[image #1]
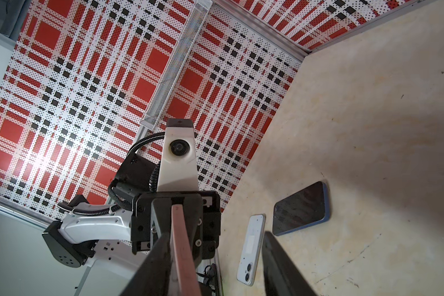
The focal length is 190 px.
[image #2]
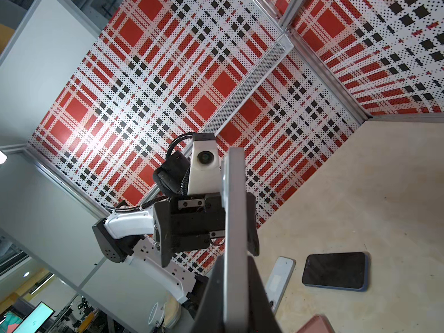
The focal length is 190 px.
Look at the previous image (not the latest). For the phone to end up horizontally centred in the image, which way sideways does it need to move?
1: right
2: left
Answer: 2
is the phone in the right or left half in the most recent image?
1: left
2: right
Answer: 2
